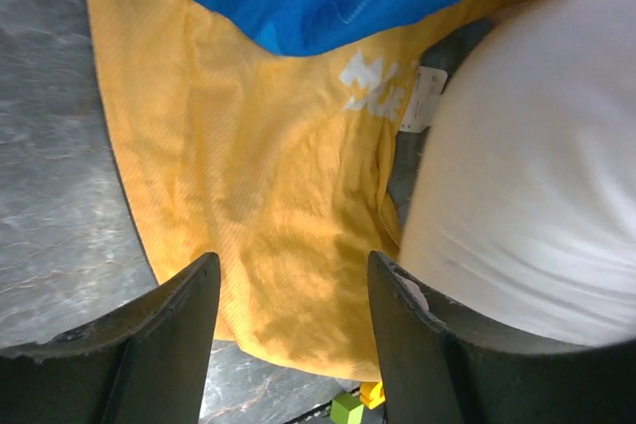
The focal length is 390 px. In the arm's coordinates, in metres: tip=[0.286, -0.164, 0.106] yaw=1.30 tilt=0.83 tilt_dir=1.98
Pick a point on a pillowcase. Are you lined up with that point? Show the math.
Pillowcase: pixel (270, 218)
Going straight down, the gripper lands at: (185, 194)
Offset right in the picture ≈ 0.050 m
Offset up in the picture ≈ -0.027 m
Picture right, in the arm's axes = (cos(yaw), sin(yaw)) = (cos(1.30), sin(1.30)) = (0.267, 0.964)
Picture up, in the arm's axes = (-sin(yaw), cos(yaw)) = (-0.964, 0.267)
Move = offset right · picture right + offset up · picture up = 0.050 · (0.267, 0.964) + (-0.027) · (-0.964, 0.267) = (0.039, 0.041) m
New position = tip + move = (0.286, -0.164) + (0.039, 0.041) = (0.325, -0.123) m
Distance to move = √(0.039² + 0.041²) = 0.057 m
Lined up (within 0.02 m)? 0.057 ≥ 0.02, so no
